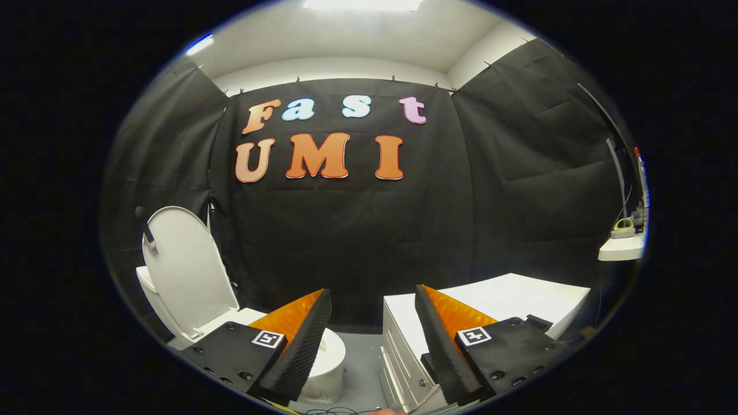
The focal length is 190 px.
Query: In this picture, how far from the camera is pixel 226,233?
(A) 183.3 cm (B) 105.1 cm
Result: B
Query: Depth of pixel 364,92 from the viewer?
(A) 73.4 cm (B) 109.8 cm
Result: B
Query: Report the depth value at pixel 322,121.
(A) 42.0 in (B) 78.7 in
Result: A
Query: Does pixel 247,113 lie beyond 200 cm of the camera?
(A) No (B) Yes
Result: A
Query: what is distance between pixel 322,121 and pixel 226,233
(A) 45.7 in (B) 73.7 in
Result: A
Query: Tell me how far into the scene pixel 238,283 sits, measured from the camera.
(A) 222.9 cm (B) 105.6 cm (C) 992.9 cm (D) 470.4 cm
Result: B
